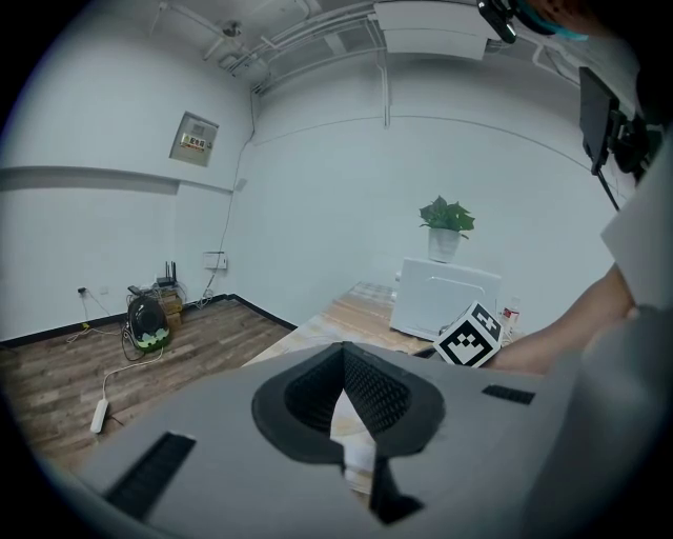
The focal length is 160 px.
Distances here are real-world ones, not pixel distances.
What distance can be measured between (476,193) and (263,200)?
1.97m

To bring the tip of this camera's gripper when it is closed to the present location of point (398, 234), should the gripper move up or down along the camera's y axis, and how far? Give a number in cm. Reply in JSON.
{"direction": "up", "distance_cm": 29.2}

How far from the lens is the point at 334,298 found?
1.37 m

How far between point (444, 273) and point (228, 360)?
1.50m

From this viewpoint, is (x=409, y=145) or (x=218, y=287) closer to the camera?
(x=409, y=145)

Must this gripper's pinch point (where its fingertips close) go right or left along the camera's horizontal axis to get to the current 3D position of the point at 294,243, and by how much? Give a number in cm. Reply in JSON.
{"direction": "left", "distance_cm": 42.4}

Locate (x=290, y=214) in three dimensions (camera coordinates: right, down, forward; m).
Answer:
(-0.463, -0.510, 1.462)

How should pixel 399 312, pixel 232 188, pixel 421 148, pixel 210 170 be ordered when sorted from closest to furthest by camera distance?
1. pixel 399 312
2. pixel 421 148
3. pixel 210 170
4. pixel 232 188

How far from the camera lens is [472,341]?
15.3 cm

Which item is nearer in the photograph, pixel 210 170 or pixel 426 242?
pixel 426 242

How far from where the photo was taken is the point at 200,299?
156.9 cm

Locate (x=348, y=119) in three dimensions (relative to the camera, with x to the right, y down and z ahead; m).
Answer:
(0.090, -1.334, 1.130)

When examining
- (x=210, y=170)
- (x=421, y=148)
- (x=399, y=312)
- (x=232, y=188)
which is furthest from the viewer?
(x=232, y=188)

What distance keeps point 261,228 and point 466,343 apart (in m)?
1.87

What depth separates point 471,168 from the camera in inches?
32.92

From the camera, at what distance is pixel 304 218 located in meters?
1.41

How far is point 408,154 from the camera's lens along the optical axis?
1.00 m

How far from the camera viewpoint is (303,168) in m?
1.36

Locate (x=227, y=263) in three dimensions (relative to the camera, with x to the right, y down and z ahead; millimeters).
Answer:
(-1467, -42, 1855)

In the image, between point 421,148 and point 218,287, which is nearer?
point 421,148

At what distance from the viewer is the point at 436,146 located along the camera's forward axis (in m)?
0.91

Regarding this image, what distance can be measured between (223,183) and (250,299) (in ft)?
4.87

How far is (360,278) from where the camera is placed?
1257 mm

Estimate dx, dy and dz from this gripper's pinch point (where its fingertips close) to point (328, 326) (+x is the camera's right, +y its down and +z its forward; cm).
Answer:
(-4.0, 14.0, 38.2)

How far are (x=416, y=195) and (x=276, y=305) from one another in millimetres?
1705

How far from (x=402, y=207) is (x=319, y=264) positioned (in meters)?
0.82

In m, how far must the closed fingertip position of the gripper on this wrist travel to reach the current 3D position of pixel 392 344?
0.40
